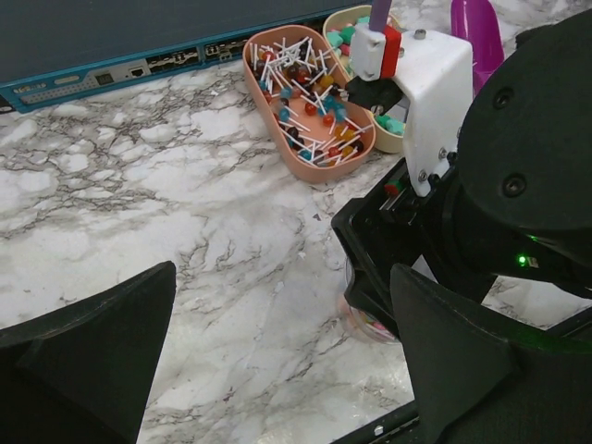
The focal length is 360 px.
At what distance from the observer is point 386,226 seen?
190 mm

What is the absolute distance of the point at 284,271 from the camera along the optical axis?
0.38 m

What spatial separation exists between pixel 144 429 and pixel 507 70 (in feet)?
1.22

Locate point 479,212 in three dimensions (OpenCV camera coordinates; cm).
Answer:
(8.7, -0.7, 17.3)

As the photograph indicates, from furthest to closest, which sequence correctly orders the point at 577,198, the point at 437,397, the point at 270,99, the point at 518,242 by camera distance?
the point at 270,99
the point at 518,242
the point at 437,397
the point at 577,198

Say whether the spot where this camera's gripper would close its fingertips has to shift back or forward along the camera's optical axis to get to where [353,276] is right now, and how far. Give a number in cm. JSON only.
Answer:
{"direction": "forward", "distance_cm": 8.7}

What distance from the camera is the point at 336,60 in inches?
16.42

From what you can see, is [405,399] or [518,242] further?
[405,399]

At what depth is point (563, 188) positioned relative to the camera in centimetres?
8.2

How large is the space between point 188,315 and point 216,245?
0.08 metres

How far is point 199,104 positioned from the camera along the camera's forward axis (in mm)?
429

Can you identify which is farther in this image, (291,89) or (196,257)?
(291,89)

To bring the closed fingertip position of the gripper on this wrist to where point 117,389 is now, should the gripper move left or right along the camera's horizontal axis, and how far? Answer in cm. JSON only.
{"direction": "left", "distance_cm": 4.4}

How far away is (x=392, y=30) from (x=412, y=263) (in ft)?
0.38

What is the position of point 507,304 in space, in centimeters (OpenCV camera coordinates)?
(23.0, 8.6, 39.7)

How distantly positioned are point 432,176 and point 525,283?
30.5 centimetres

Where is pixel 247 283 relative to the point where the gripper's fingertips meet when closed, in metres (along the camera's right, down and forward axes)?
(-0.046, 0.039, 0.222)

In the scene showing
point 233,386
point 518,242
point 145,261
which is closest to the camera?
point 518,242

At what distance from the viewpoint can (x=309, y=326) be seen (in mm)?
365

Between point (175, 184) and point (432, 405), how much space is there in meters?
0.35

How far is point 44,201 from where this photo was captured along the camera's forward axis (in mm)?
372

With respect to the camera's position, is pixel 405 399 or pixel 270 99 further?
pixel 270 99

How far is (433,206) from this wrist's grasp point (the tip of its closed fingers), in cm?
8.8

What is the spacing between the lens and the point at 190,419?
12.88 inches

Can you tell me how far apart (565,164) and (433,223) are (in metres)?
0.10

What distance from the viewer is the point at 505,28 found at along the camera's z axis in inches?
20.78

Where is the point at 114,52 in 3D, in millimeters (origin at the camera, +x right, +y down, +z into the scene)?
(-201, -189, 390)
